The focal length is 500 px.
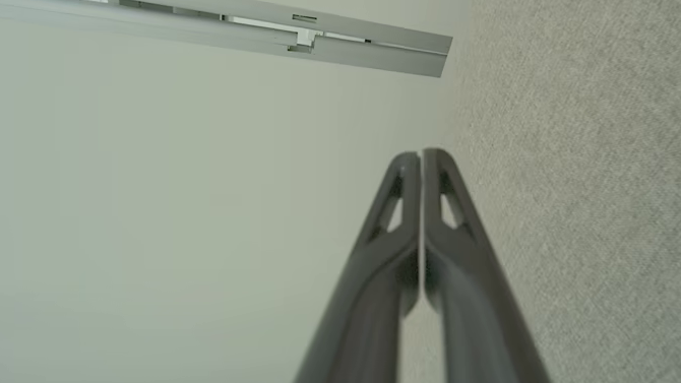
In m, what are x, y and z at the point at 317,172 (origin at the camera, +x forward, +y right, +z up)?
(0.856, -0.038, 0.034)

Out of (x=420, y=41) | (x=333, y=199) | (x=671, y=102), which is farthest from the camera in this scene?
(x=333, y=199)

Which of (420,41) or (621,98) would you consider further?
(420,41)

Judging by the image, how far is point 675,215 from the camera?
168 millimetres

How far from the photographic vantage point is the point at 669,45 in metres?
0.172

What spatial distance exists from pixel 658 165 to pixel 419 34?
593 mm

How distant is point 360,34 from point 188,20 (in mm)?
232

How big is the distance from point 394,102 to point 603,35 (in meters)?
0.579

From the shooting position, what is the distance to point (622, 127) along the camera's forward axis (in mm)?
197

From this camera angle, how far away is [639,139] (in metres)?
0.186

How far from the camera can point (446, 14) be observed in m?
0.702

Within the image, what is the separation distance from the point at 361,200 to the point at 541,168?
64.6 cm

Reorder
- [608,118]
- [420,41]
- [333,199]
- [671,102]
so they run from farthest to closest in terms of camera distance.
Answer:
[333,199] > [420,41] > [608,118] > [671,102]

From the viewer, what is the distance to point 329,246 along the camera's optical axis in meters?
0.968

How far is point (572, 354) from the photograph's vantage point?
0.224 m

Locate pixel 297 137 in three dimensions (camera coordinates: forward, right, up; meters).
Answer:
(0.809, -0.069, 0.087)

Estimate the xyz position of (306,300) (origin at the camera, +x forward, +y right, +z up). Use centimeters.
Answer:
(105.5, -6.5, -21.2)

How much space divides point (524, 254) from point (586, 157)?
72mm

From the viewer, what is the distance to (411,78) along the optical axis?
0.762 metres

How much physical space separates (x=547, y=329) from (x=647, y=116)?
0.117 metres

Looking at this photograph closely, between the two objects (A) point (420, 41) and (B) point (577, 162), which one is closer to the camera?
(B) point (577, 162)

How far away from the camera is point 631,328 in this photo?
0.188 m

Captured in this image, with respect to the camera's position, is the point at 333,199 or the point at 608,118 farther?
the point at 333,199
